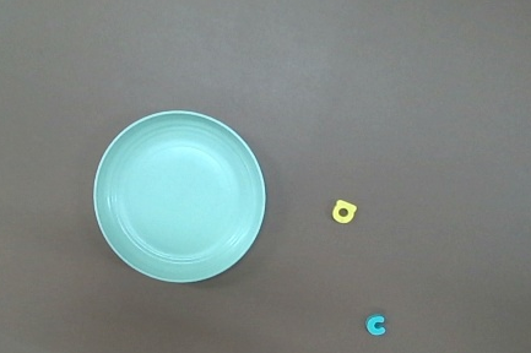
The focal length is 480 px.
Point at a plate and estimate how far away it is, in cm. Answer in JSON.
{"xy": [180, 191], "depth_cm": 56.1}
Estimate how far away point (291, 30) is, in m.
0.52
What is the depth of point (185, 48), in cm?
53.4
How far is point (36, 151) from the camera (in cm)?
56.7
